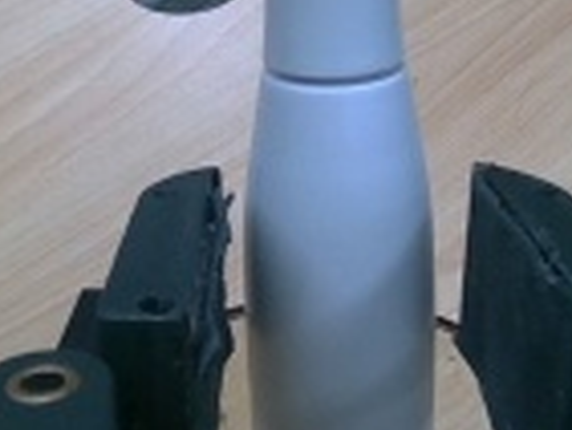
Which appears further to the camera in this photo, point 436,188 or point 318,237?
point 436,188

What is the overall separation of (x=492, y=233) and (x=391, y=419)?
0.077 ft

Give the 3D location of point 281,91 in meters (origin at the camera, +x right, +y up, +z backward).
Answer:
(-0.001, 0.013, -0.092)

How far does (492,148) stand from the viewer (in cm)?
27.4

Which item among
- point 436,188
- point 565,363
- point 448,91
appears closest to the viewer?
point 565,363

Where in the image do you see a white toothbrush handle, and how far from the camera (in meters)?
(330, 294), 0.094 meters

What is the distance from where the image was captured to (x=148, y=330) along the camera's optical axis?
0.248ft

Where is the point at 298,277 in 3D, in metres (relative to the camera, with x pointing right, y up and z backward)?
(0.001, -0.007, -0.094)

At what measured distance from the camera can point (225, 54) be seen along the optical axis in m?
0.303

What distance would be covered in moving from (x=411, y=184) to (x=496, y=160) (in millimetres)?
184

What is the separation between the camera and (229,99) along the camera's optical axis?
0.289 meters

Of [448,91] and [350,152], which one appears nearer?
[350,152]

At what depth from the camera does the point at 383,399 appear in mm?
98

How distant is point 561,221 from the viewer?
0.091 metres

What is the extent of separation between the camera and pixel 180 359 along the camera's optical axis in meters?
0.076

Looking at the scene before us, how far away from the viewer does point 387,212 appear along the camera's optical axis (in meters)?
0.093

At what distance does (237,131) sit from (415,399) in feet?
0.619

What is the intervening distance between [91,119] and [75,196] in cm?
3.2
